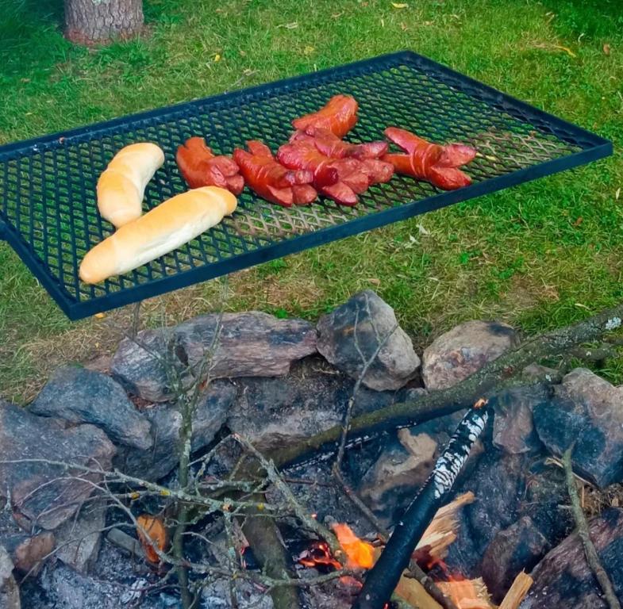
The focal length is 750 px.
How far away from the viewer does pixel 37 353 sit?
348cm

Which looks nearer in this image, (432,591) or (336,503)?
(432,591)

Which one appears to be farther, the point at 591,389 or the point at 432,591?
the point at 591,389

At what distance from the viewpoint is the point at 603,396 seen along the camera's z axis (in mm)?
2764

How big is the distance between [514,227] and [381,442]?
6.33 ft

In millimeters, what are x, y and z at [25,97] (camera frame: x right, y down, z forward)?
(-2097, -1517, 5496)

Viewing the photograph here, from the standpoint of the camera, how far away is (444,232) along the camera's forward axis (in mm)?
4305

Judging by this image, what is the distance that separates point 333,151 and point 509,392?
118 centimetres

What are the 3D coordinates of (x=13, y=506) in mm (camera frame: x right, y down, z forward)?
(-984, 668, 2477)

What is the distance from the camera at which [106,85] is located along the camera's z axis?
5672 millimetres

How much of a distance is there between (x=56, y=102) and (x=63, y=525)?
3749mm

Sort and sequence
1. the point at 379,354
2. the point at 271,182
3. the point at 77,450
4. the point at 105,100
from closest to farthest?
the point at 271,182 → the point at 77,450 → the point at 379,354 → the point at 105,100

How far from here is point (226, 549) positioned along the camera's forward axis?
95.3 inches

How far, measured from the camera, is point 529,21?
6293 mm

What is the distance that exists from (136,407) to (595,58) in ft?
15.4

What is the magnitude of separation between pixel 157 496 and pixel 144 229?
52.0 inches

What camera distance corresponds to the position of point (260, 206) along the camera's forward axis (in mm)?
2244

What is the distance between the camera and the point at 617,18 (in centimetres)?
622

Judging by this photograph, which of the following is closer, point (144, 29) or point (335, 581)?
point (335, 581)

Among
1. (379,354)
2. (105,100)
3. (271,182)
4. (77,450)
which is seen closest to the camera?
(271,182)

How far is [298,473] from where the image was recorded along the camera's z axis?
291 cm

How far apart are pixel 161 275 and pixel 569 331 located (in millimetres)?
1773

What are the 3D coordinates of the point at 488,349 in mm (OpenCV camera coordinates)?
(725, 184, 3068)
